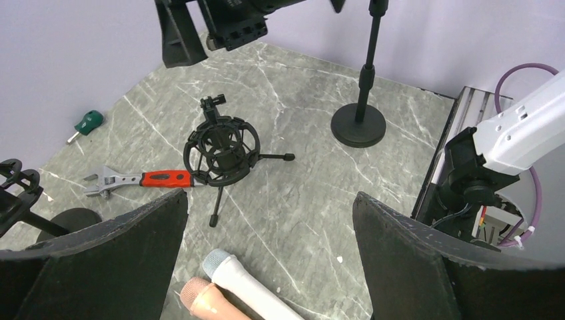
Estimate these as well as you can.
**The small tripod near (228, 159): left or right of the hand?**
Pretty sure it's left.

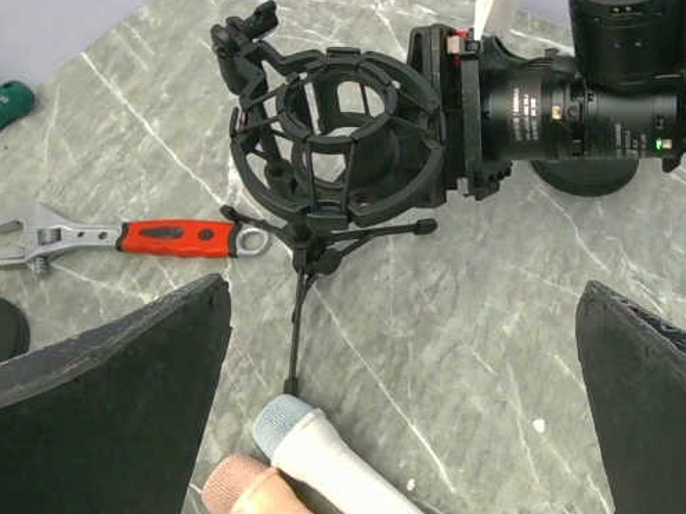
**The microphone near (296, 437): left or right of the hand?**
Pretty sure it's left.

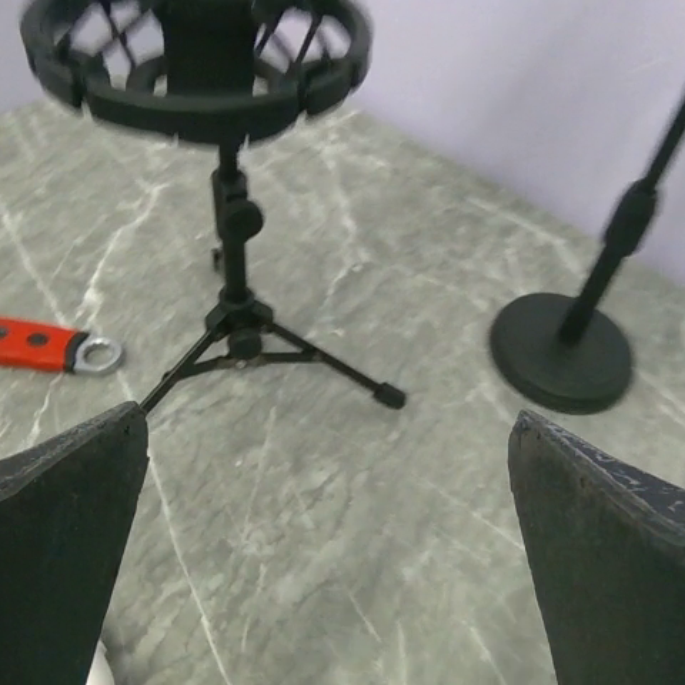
**The microphone near (209, 27): left or right of the hand?**
Pretty sure it's left.

